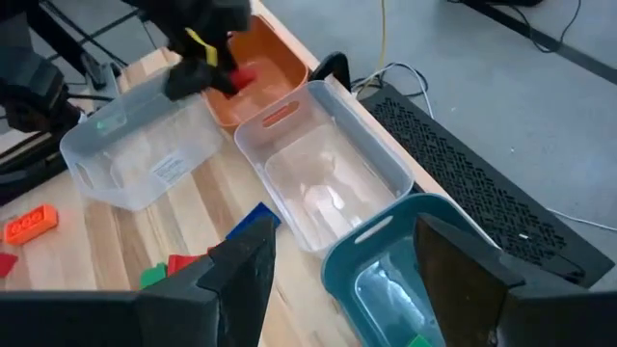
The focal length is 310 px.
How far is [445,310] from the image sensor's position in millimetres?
84

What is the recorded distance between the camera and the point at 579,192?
1169mm

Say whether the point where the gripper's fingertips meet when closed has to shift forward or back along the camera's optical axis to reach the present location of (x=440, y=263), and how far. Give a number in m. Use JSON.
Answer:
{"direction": "back", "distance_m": 0.024}

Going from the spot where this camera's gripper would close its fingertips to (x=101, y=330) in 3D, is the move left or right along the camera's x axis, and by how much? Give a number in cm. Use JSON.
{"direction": "left", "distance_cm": 3.6}

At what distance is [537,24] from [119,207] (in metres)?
2.020

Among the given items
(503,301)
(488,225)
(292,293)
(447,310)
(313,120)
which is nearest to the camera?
(503,301)

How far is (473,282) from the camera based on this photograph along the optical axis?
0.070 metres

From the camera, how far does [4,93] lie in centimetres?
40.5

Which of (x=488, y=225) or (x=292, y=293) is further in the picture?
(x=488, y=225)

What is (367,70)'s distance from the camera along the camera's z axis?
1.674 metres

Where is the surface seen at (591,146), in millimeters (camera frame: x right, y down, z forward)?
(1127, -118, 1248)

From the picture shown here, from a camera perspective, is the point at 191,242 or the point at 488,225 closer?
the point at 191,242

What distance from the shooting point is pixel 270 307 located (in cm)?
36.3

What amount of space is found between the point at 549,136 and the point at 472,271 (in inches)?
61.99

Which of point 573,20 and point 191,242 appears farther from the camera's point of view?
point 573,20

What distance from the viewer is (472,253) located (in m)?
0.073

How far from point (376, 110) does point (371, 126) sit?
1.358 ft

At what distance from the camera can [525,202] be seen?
24.68 inches

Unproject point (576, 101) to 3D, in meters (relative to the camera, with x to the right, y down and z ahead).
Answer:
(1.159, -0.322, 1.353)

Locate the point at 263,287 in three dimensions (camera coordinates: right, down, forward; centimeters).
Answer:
(-1.4, 3.3, 9.2)

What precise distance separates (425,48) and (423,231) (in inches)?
71.71

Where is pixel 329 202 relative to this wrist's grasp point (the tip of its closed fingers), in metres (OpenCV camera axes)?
(0.012, 0.018, 0.303)

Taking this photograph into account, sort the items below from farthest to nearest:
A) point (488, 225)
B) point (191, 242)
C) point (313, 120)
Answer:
point (488, 225)
point (313, 120)
point (191, 242)

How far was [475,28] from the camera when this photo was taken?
65.88 inches

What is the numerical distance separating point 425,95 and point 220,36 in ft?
4.416

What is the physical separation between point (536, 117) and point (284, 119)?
1383 millimetres

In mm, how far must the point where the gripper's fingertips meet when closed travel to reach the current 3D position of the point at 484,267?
50
